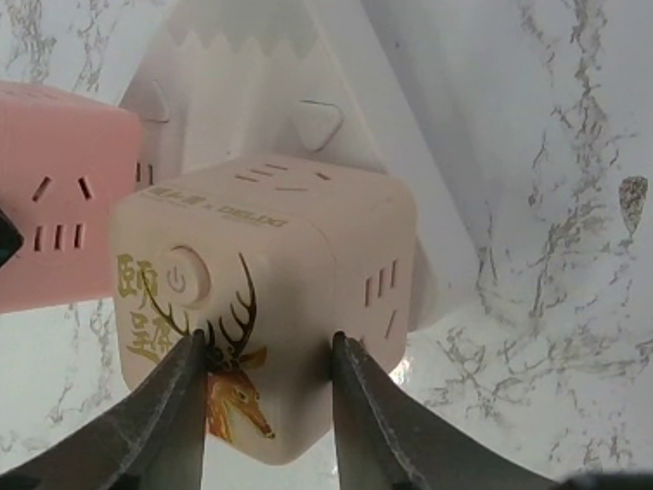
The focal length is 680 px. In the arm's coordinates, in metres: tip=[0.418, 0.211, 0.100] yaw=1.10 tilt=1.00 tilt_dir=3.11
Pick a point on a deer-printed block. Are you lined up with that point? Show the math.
Deer-printed block: pixel (269, 253)
Spot straight below the gripper: (270, 354)
Gap right in the image ≈ 0.009 m
Gap up in the image ≈ 0.022 m
Image right, in the arm's axes = (cos(yaw), sin(yaw)) = (cos(1.10), sin(1.10)) = (0.454, 0.891)
Image up, in the arm's axes = (-sin(yaw), cos(yaw)) = (-0.891, 0.454)
Move = gap right × image right + gap up × image up = 0.009 × (0.454, 0.891) + 0.022 × (-0.891, 0.454) = (-0.016, 0.018) m
Goal = tip + move = (0.418, 0.211) + (-0.016, 0.018) = (0.402, 0.229) m
Distance to move = √((-0.016)² + 0.018²) = 0.024 m
Lined up (within 0.02 m)? 0.024 ≥ 0.02, so no
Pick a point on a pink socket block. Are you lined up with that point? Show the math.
Pink socket block: pixel (42, 153)
Spot straight below the gripper: (270, 354)
Gap right in the image ≈ -0.067 m
Gap up in the image ≈ 0.050 m
Image right, in the arm's axes = (cos(yaw), sin(yaw)) = (cos(1.10), sin(1.10)) = (0.454, 0.891)
Image up, in the arm's axes = (-sin(yaw), cos(yaw)) = (-0.891, 0.454)
Move = gap right × image right + gap up × image up = -0.067 × (0.454, 0.891) + 0.050 × (-0.891, 0.454) = (-0.075, -0.037) m
Goal = tip + move = (0.418, 0.211) + (-0.075, -0.037) = (0.343, 0.174) m
Distance to move = √((-0.075)² + (-0.037)²) = 0.084 m
Lined up (within 0.02 m)? 0.084 ≥ 0.02, so no
